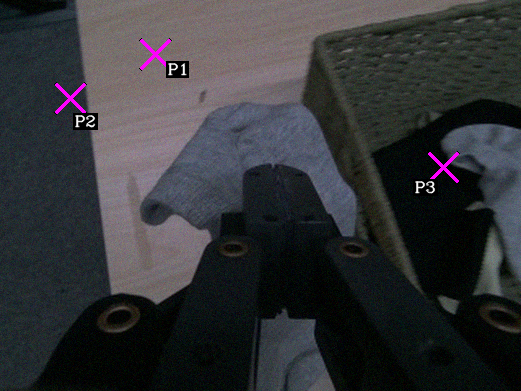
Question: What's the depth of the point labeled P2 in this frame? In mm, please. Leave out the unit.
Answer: 1040

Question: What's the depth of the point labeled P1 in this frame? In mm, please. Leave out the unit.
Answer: 357

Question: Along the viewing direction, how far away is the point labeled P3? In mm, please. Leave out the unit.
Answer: 296

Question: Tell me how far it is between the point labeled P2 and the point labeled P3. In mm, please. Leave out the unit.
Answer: 1071

